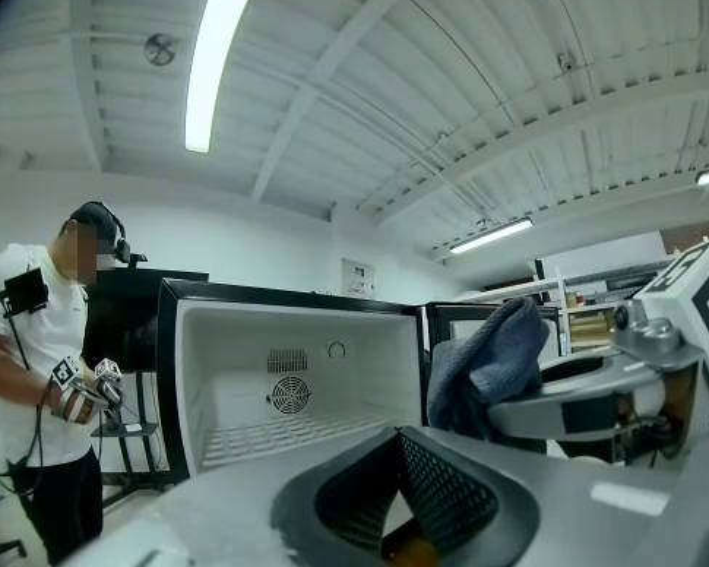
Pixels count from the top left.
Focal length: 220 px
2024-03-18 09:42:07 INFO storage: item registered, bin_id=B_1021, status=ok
What's the z-distance of the point at (553, 224) from the camera? Round it.
Answer:
2.4 meters
How far is the cloth at (490, 360) from me, looking through this camera? Round it.
Answer:
0.1 meters
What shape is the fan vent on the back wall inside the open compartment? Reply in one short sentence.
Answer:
The fan vent is round.
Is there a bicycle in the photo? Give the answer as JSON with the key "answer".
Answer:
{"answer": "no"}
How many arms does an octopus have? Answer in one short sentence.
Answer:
An octopus has eight arms.
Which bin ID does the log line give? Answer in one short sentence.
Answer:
The bin ID is B_1021.
The point at (456, 167) or the point at (540, 260), farther from camera?
Answer:
The point at (540, 260)
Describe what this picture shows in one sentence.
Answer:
A gripper holds a blue-grey cloth near an open, empty white-lined appliance with a black frame, while a person in a white shirt stands to the left in a bright room.
Tell me the distance from the viewpoint to the point at (326, 160). Round it.
Answer:
2.1 meters
